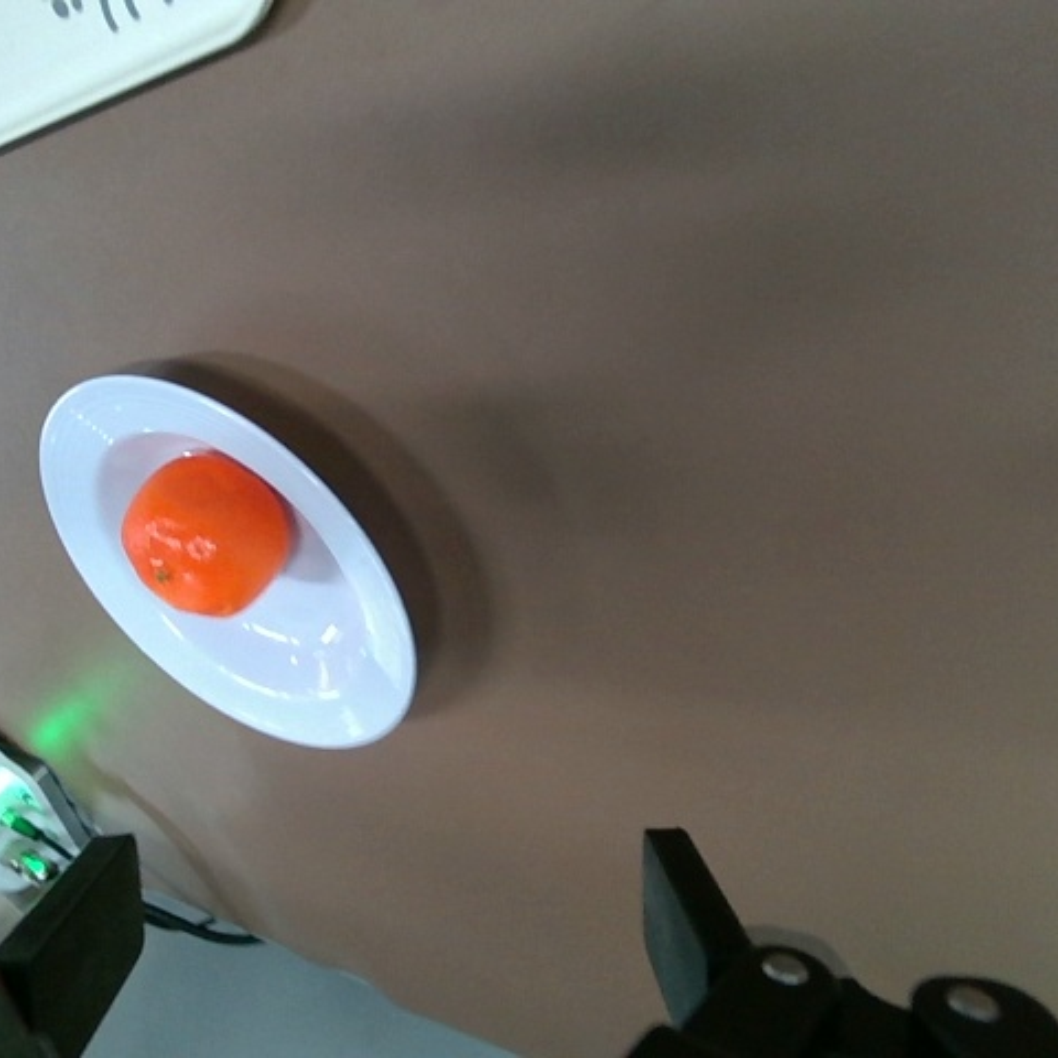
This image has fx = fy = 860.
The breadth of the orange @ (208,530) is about 6.9 cm.
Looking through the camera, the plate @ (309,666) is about 44.7 cm away.
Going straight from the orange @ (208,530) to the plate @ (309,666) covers 11.4 cm.
